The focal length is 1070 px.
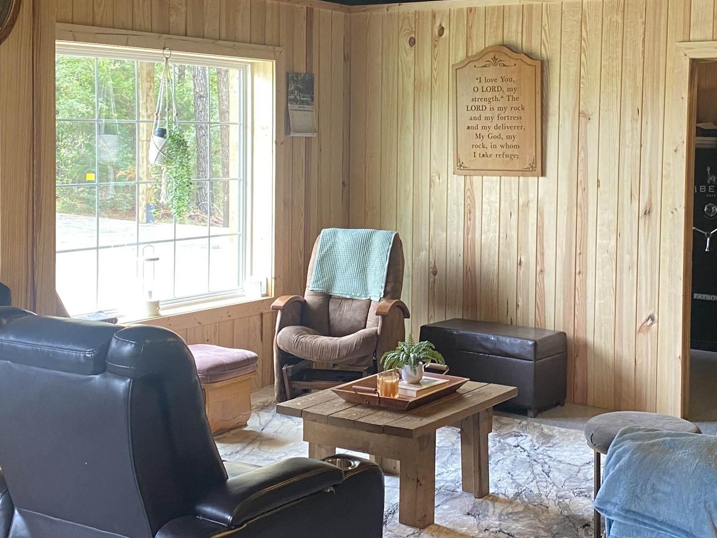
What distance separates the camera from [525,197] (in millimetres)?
5985

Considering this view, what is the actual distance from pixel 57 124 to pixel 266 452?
1.75 meters

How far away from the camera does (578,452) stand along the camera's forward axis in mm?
4973

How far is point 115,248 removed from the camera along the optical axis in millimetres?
5481

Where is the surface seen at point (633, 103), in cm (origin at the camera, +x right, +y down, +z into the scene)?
(146, -88, 552)

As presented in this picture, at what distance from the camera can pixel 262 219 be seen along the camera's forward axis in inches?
244

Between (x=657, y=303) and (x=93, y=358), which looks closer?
(x=93, y=358)

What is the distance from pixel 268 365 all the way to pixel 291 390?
0.65 m

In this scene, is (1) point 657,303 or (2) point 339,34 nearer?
(1) point 657,303

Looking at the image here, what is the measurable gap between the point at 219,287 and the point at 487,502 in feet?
7.75

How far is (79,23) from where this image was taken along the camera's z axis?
498cm

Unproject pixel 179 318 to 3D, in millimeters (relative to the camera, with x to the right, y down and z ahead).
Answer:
(-917, 247, 5616)

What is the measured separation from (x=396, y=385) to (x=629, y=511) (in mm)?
1406

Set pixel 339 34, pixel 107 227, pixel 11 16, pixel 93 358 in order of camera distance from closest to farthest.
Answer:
pixel 93 358, pixel 11 16, pixel 107 227, pixel 339 34

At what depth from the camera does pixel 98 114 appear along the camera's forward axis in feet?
17.4

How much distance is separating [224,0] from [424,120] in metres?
1.40

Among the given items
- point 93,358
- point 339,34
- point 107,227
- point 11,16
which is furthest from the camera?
point 339,34

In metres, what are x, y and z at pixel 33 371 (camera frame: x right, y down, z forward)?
(-0.75, 0.23, 2.57)

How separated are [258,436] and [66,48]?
206 centimetres

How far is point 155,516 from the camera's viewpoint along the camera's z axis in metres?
2.59

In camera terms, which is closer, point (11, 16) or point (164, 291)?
point (11, 16)

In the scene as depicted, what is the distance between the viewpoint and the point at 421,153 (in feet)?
21.0

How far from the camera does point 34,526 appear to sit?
2.84 m
